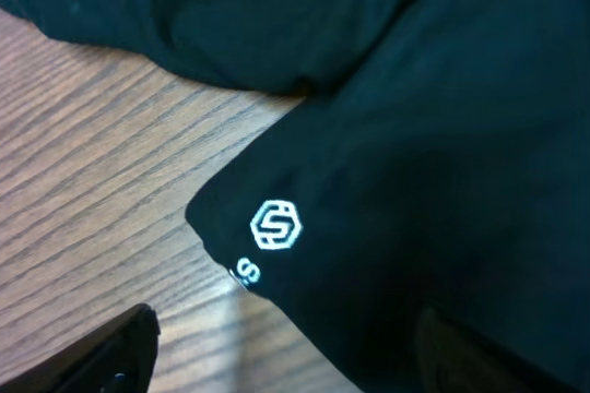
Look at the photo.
Input: How far apart are the fingertips and the black cloth at (448, 162)? [centimetres]
Output: About 8 centimeters straight-line.
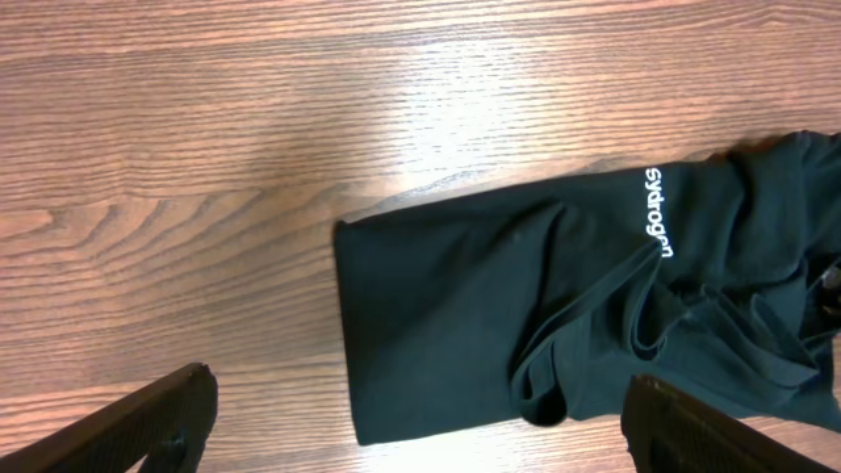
Input: How far apart are the fingertips and the black cloth at (530, 291)? [centimetres]
Output: About 21 centimeters straight-line.
